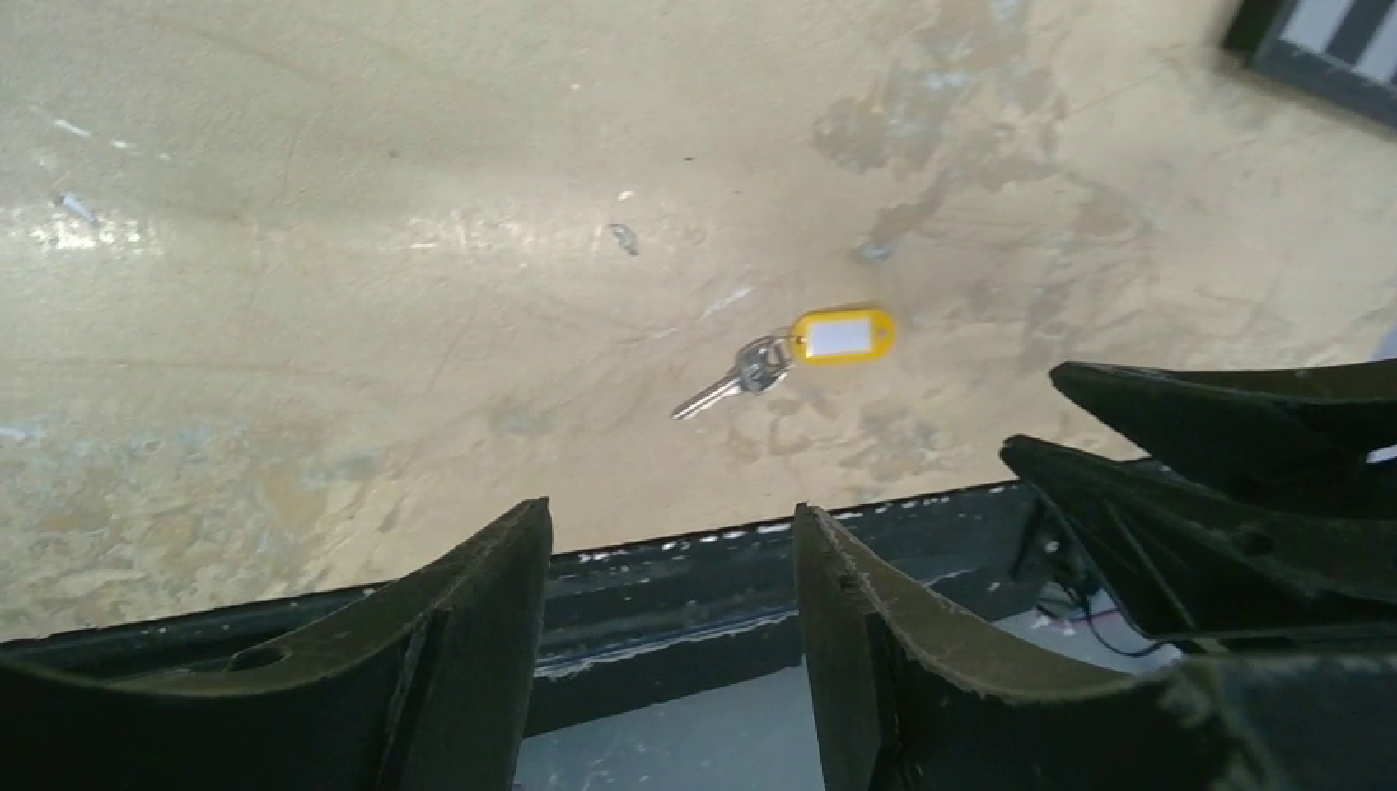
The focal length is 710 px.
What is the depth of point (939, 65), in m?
0.262
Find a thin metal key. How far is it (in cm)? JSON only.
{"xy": [763, 363], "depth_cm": 30.0}
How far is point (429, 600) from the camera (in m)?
0.089
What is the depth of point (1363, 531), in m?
0.180
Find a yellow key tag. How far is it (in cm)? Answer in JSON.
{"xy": [845, 333], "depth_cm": 30.4}
